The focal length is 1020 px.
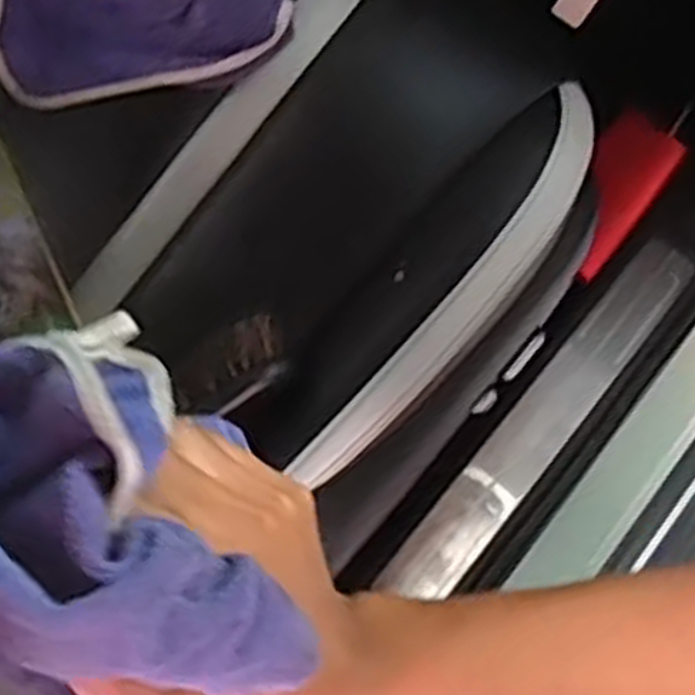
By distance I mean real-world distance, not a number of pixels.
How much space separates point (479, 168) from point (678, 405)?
395 millimetres

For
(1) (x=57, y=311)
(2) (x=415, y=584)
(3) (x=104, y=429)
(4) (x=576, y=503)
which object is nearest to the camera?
(3) (x=104, y=429)

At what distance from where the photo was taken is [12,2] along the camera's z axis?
767 millimetres

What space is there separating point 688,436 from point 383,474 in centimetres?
38.7

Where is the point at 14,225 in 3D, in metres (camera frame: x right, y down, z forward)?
(-0.231, -0.085, 0.708)

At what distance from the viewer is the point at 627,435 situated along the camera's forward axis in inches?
39.98

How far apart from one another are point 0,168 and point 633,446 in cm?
64.9

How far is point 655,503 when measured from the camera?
1021mm

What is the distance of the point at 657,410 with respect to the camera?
101.1 cm

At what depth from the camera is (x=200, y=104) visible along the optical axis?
2.538 feet

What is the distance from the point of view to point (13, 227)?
70.6 cm

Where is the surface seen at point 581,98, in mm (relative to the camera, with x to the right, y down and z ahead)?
(174, -185, 747)

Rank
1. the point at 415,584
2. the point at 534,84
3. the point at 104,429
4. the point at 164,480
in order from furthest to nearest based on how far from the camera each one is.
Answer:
the point at 534,84, the point at 415,584, the point at 164,480, the point at 104,429

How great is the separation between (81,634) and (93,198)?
22.64 inches

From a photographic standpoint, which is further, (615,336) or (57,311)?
(615,336)

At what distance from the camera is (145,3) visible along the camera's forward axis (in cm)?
76.1

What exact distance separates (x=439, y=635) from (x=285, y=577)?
67mm

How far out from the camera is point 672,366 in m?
1.000

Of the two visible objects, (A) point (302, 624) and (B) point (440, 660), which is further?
(B) point (440, 660)

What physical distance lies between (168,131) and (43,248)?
0.140 metres

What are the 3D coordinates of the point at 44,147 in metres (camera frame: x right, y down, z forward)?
(-0.236, -0.156, 0.791)

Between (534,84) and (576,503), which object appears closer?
(576,503)

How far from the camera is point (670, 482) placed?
1024mm
